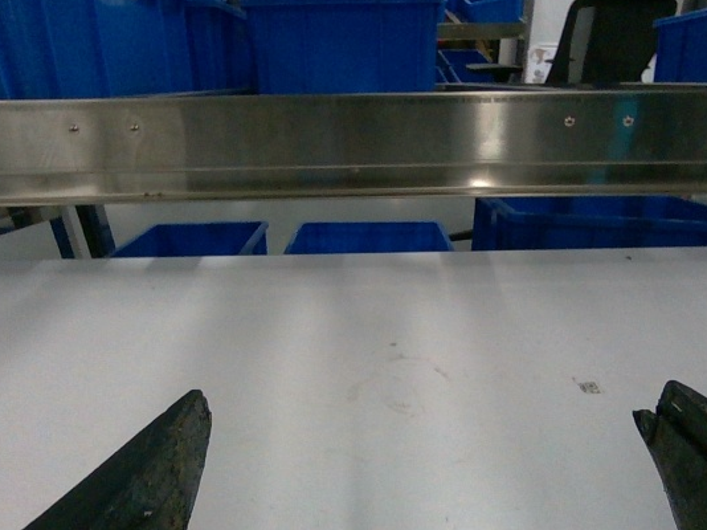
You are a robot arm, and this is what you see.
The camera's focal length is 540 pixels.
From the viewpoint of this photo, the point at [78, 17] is 0.576 m away.
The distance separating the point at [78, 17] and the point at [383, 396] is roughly 0.496 m.
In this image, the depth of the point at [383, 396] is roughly 0.398 m.
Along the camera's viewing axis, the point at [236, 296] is 0.538 m out.
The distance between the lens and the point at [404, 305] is 0.509 m.
